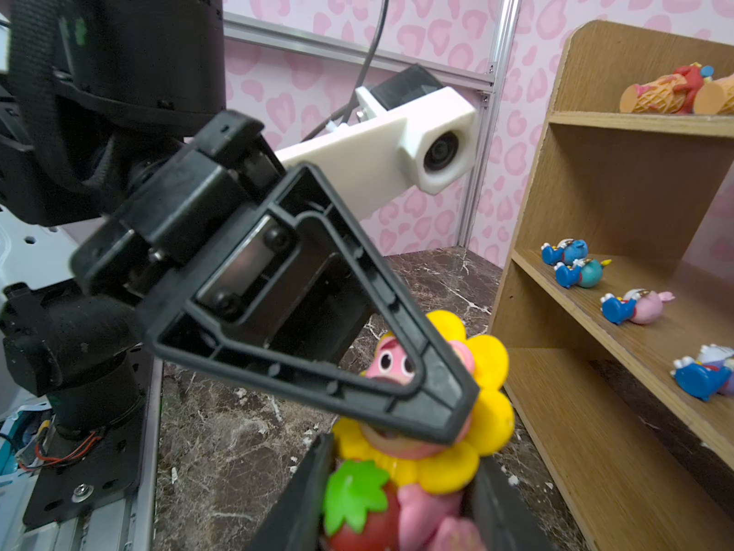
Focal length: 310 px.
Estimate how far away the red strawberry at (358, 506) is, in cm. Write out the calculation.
Real size ≈ 1.7 cm
Edge pixels: (323, 506), (399, 506)
Size in the image = 399 - 323 = 76 px
Depth = focal length * real size / size in the image = 310 * 1.7 / 76 = 6.9 cm
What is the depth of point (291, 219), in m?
0.089
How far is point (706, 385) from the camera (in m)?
0.191
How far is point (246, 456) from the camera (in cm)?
31.2
